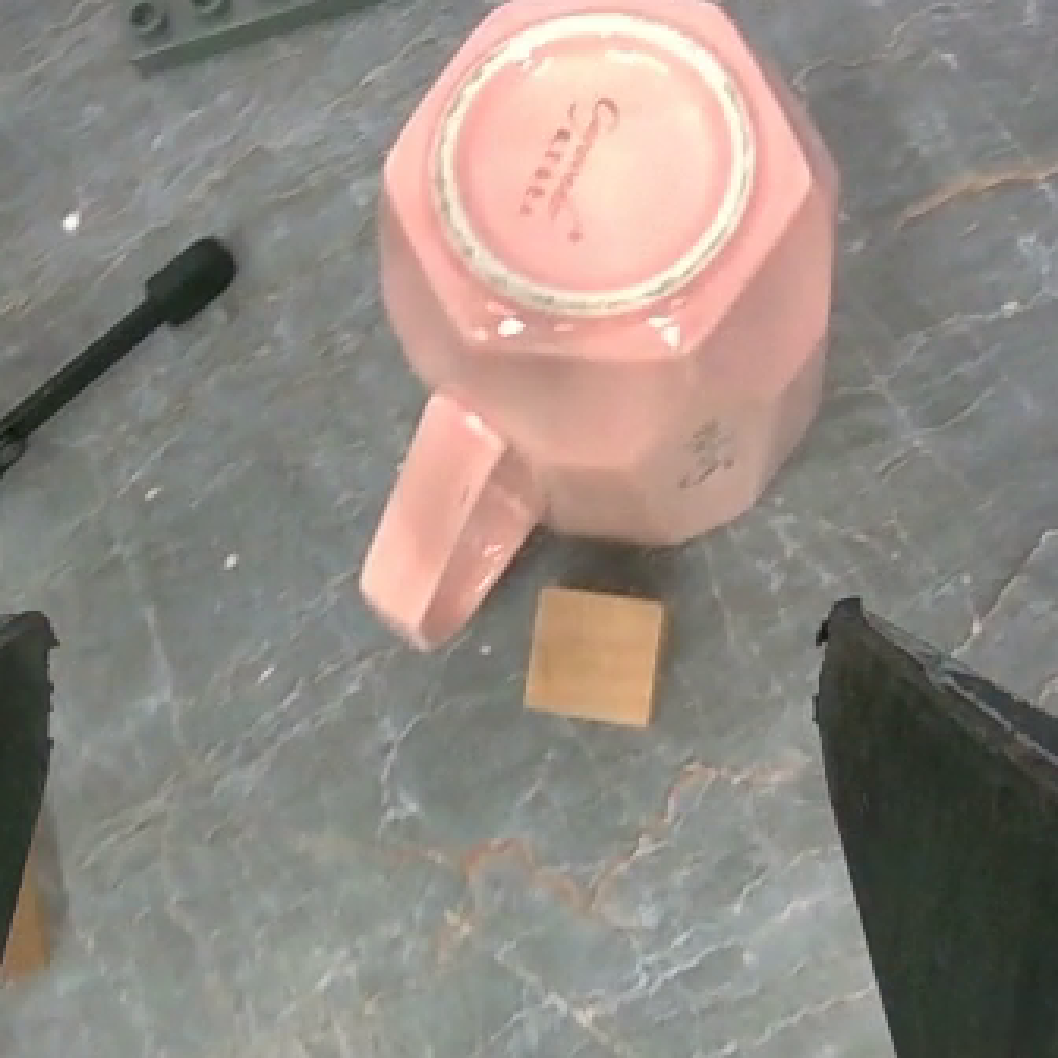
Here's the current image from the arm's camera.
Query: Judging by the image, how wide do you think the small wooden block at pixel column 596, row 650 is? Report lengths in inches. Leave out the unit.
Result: 1
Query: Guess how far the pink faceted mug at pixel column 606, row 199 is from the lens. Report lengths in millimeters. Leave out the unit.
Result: 196
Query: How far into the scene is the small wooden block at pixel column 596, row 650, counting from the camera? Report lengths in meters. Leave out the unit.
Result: 0.27
